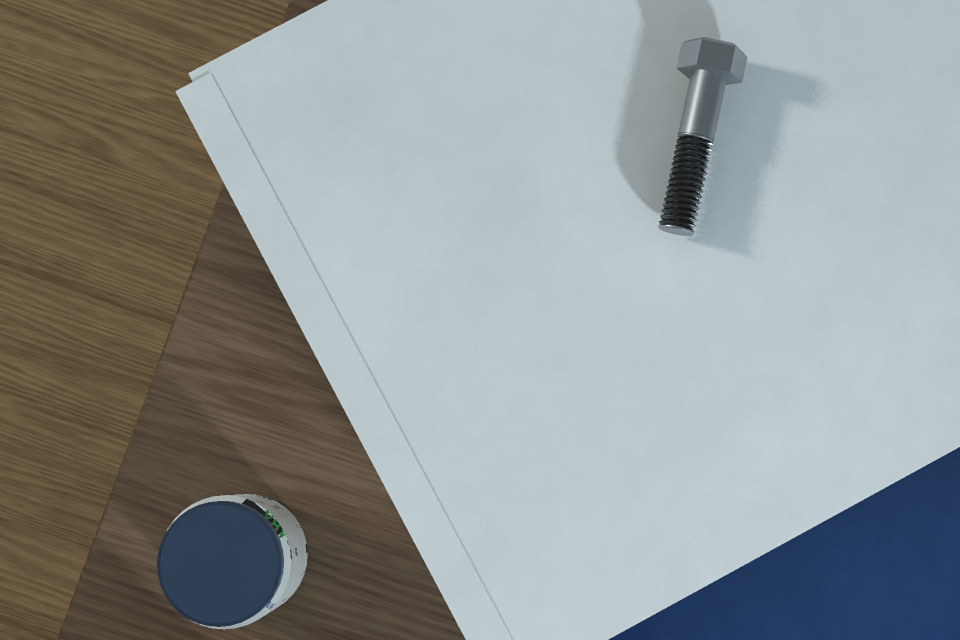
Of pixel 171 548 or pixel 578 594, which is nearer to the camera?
pixel 578 594

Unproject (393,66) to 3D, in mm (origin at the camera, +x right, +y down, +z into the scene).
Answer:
(-28, -83, 536)

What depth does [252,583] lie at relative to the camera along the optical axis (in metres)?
0.850

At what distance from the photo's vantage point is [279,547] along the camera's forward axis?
0.854 metres

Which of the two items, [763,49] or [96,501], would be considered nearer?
[763,49]

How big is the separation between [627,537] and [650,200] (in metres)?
0.108

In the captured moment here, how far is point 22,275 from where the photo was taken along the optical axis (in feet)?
5.862

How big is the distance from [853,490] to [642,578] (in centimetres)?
7.3

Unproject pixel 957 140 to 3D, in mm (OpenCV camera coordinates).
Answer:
(155, -58, 534)

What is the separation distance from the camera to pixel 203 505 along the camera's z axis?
0.855 m

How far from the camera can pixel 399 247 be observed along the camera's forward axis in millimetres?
531

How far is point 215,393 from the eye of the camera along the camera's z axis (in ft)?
3.185

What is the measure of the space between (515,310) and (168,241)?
4.306ft

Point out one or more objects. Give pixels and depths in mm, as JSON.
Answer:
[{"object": "jar", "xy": [231, 560], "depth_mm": 851}]

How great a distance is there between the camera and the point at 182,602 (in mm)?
849

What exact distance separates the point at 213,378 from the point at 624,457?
492 millimetres

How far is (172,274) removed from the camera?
5.863 feet

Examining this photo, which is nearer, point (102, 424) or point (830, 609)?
point (830, 609)
